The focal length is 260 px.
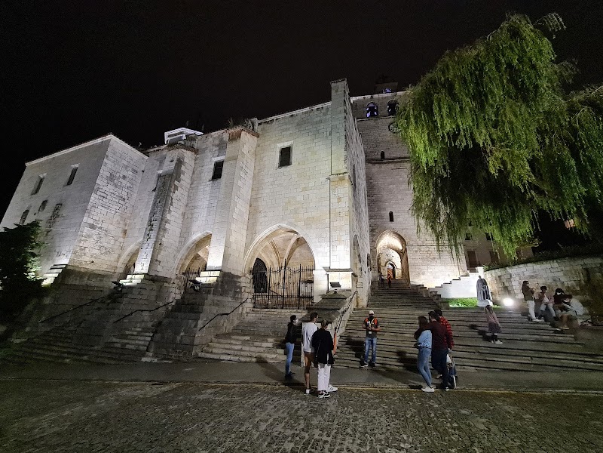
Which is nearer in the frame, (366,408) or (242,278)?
(366,408)

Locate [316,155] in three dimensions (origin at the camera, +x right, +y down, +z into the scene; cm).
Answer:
(81, -371, 1348)

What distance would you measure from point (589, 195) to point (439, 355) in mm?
5736

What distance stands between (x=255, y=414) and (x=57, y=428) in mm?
2598

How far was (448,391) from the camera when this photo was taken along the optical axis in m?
4.75

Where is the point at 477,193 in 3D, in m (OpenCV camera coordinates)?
(4.96, -0.92, 7.21)

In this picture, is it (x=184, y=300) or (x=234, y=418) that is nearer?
(x=234, y=418)

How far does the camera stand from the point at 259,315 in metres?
10.9

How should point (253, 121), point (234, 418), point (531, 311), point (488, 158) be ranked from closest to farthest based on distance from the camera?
point (234, 418)
point (488, 158)
point (531, 311)
point (253, 121)

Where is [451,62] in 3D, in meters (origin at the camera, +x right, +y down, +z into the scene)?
(3.84, -4.19, 6.54)

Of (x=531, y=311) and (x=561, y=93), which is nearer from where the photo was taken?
(x=561, y=93)

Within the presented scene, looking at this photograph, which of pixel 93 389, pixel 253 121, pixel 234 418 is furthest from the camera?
pixel 253 121

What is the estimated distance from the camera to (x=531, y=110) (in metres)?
5.83

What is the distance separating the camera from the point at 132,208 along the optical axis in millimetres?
16891

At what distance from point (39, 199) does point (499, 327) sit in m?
26.0

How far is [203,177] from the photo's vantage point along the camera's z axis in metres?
15.7

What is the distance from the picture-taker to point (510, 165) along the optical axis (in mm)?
6180

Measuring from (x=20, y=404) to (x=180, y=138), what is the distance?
20.6m

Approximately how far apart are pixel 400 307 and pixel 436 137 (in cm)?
839

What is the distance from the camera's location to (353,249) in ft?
40.0

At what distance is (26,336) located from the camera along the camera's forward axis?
10.4m

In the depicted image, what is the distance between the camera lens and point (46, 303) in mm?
11555

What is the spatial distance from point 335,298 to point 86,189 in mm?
16351
